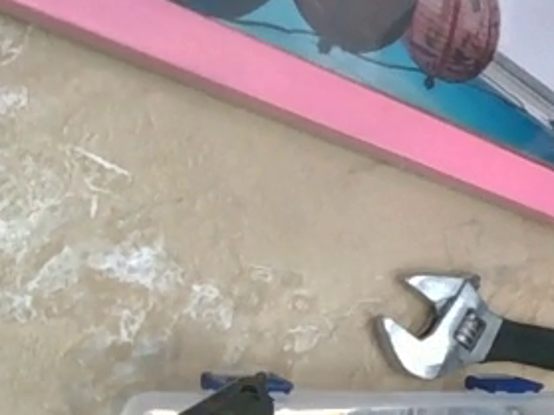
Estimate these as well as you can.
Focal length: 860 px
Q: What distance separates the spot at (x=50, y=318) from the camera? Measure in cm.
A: 32.6 centimeters
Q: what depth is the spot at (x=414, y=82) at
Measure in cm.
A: 37.6 centimeters
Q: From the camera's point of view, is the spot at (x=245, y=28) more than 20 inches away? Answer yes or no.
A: No
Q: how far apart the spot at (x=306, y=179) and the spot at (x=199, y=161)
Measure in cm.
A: 4.4 centimeters
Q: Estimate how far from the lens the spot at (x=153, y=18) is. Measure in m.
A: 0.325 meters
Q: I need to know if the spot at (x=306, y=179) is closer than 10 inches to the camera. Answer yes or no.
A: No
